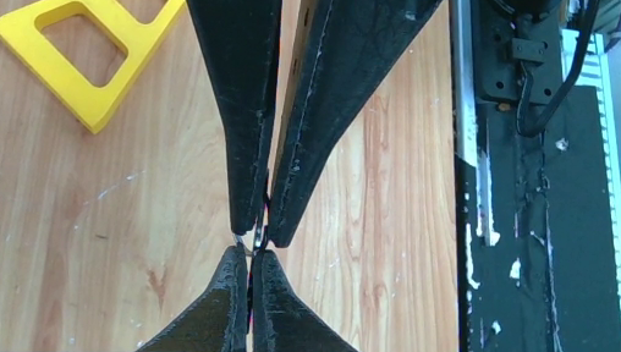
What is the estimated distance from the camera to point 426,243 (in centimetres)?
37.6

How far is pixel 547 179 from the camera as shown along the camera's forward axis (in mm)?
414

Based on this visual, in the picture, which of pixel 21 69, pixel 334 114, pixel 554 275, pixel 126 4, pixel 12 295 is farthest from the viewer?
pixel 554 275

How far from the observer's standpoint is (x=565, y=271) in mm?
397

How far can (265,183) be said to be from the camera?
123 mm

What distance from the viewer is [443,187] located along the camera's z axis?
39.1 centimetres

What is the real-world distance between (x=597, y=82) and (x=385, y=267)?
240mm

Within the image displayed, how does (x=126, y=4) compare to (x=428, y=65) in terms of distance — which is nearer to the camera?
(x=126, y=4)

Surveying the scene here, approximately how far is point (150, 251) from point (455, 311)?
8.22 inches

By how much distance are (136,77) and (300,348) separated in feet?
1.001

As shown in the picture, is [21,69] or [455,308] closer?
[21,69]

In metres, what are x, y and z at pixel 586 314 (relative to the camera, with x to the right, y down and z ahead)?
(0.194, 0.099, 0.391)

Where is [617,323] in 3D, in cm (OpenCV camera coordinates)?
(21.9, 10.6, 39.6)

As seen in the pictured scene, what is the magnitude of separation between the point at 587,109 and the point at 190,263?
331 millimetres

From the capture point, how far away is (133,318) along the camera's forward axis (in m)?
0.313

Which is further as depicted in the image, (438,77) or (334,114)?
(438,77)

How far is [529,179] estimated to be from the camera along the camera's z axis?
41.1 cm

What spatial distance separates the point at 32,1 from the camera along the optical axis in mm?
349

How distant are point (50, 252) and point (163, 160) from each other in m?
0.091

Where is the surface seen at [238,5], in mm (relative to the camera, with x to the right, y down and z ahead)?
(-12, -27, 86)

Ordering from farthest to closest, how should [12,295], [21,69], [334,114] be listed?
1. [21,69]
2. [12,295]
3. [334,114]

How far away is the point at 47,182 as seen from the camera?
32.1cm

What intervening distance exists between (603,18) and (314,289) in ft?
1.092
